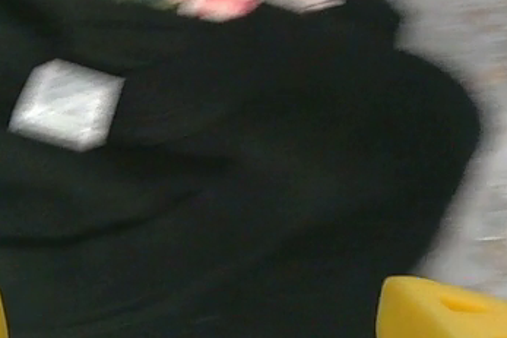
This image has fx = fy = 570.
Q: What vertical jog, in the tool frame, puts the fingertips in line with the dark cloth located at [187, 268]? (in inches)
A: Down by 2.0 in
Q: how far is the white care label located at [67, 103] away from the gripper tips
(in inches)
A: About 4.5 in
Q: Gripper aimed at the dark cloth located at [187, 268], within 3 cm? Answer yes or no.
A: No
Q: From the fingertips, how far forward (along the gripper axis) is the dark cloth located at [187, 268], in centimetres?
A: About 6.5 cm
